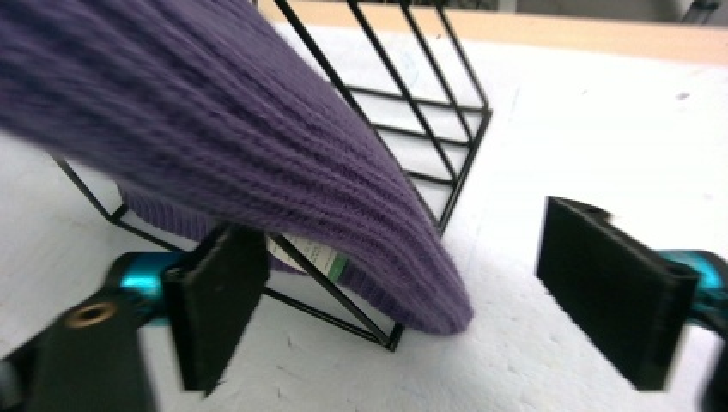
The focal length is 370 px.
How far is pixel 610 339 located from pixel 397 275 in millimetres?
57

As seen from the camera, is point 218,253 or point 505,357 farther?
point 505,357

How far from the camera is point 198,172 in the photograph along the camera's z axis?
7.0 cm

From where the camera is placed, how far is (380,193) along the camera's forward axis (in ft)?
0.321

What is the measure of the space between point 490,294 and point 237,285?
127mm

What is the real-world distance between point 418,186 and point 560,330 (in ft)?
0.333

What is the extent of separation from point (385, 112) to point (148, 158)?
0.677ft

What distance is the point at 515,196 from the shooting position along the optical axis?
202mm

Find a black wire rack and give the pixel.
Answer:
(404, 129)

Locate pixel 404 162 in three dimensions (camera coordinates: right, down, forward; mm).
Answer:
(25, -27, 227)

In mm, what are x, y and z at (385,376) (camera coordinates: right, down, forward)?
(9, 72, 157)

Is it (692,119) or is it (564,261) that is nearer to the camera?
(564,261)

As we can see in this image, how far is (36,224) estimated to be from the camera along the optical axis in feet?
0.790

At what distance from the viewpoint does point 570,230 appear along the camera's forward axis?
0.291ft

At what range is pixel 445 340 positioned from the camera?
0.163m

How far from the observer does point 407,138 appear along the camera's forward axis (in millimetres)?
239

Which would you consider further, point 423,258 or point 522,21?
point 522,21

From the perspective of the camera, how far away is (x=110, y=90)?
5.8 centimetres
